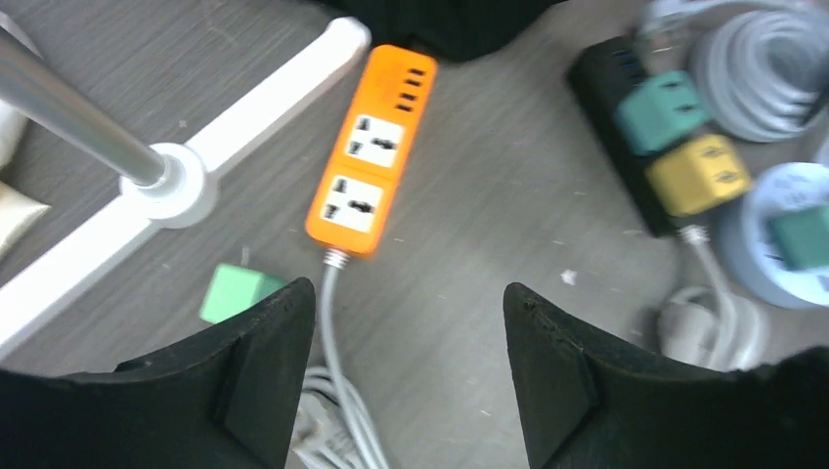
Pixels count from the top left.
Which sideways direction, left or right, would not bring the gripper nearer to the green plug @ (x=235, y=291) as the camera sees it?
right
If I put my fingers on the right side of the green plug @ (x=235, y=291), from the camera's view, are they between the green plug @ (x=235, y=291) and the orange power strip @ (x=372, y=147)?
yes
